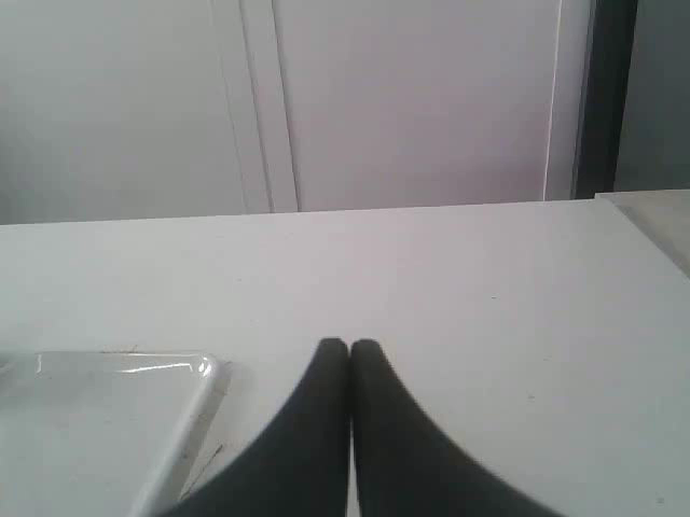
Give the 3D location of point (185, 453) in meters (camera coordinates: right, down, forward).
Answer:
(-0.108, 0.150, 0.365)

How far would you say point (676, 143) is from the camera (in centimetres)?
85.5

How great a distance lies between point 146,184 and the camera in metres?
1.073

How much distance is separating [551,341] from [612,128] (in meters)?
0.651

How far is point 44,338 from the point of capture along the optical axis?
1.700ft

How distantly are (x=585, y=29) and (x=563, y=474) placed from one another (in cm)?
80.9

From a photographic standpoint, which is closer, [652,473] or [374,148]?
[652,473]

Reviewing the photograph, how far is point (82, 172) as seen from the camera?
1.072 meters

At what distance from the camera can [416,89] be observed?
3.169ft

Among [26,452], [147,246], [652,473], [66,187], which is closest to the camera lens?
[652,473]

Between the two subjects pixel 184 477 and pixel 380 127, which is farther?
pixel 380 127

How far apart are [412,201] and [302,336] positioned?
0.614 meters

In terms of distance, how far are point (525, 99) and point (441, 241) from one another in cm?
45.8

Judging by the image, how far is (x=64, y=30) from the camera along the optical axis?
0.972m

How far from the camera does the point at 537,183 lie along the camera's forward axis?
101.9 centimetres

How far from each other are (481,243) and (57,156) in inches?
34.11

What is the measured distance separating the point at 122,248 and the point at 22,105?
0.529m

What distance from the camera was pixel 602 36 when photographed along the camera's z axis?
89.1cm

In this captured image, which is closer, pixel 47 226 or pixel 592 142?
pixel 47 226

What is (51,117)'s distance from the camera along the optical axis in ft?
3.391

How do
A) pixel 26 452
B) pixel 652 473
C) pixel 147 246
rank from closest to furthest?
pixel 652 473 → pixel 26 452 → pixel 147 246

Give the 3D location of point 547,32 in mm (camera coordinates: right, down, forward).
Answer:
(347, -345, 915)

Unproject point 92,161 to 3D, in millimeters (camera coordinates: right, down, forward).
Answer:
(-498, -146, 1061)
